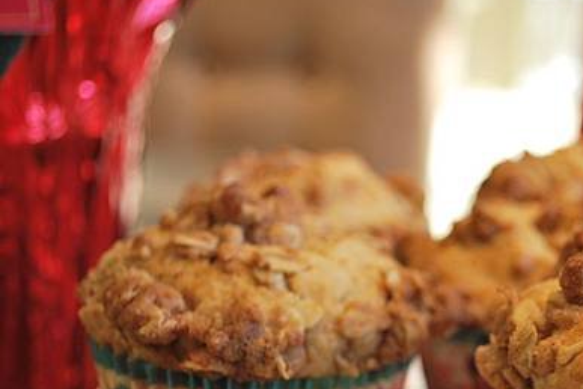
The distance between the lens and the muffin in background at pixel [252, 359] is 37.5 cm.
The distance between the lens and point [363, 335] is 39.0 cm.
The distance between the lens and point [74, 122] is 42.9 cm.
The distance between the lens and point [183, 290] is 38.5 cm.
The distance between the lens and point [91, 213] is 44.4 cm.
